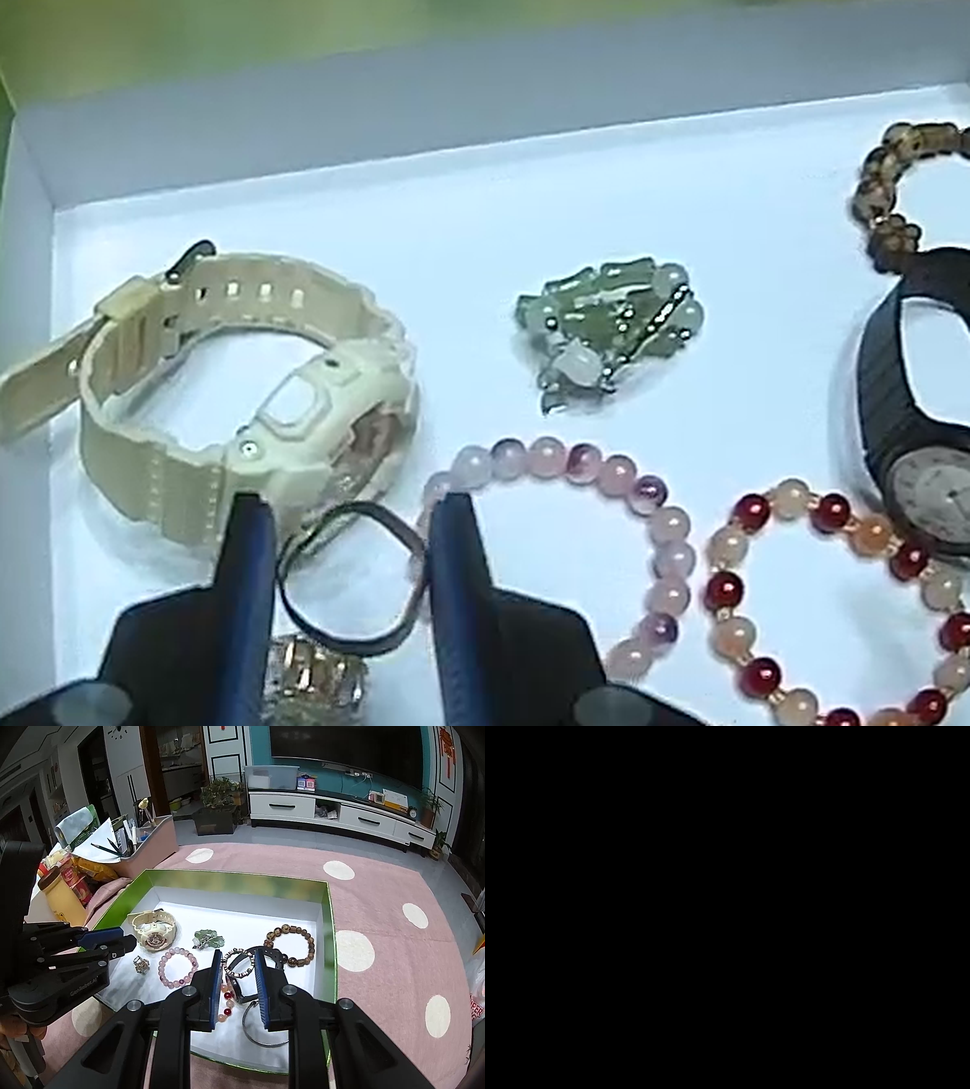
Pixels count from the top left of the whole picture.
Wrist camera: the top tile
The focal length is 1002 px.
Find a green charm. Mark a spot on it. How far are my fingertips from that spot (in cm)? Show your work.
Where the fingertips would meet: at (343, 528), depth ≈ 13.1 cm
Green charm: at (600, 327), depth ≈ 20.2 cm
Forward = object depth - fingertip depth = 20.2 - 13.1 = 7.1 cm
Right of the fingertips ≈ 5.3 cm
Down from the fingertips ≈ -2.2 cm
Straight-line distance = sqrt(forward^2 + right^2 + down^2) = sqrt(7.1^2 + 5.3^2 + (-2.2)^2) = 9.1 cm
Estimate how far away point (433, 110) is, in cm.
23.8
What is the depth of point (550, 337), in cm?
20.8
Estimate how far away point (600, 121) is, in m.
0.250
